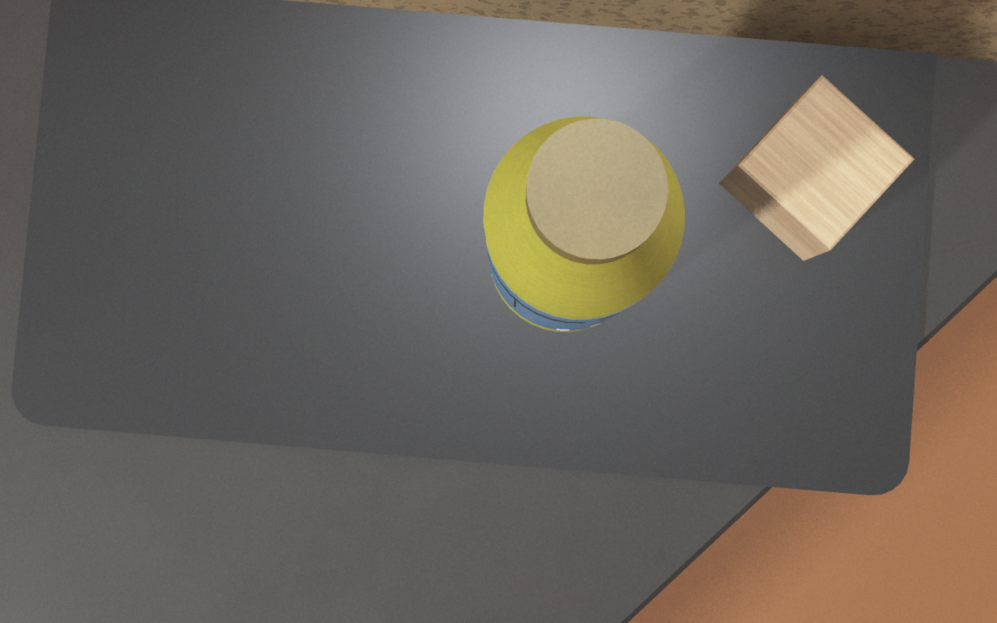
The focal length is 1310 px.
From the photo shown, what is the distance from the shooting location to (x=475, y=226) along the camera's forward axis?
0.432 meters

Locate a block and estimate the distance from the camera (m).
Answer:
(816, 170), 0.394 m

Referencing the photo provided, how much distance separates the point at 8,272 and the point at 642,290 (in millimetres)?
229

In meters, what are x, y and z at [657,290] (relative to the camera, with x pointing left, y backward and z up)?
(-0.052, -0.431, 0.007)

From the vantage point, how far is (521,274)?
315 millimetres

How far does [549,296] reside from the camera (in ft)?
1.038

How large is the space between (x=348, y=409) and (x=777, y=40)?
187mm

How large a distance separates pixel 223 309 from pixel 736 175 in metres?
0.171

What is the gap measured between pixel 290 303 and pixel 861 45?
20.6 cm

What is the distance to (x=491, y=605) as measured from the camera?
42.9 centimetres

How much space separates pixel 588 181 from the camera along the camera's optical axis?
278 millimetres

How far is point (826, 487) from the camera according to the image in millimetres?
427

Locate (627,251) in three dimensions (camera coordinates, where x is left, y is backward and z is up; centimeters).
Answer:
(-2.7, -27.7, 1.3)

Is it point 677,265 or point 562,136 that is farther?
point 677,265

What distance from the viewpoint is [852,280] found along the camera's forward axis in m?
0.430

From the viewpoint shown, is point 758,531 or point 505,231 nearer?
point 505,231

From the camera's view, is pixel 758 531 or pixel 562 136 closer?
pixel 562 136

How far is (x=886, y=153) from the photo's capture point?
15.53 inches
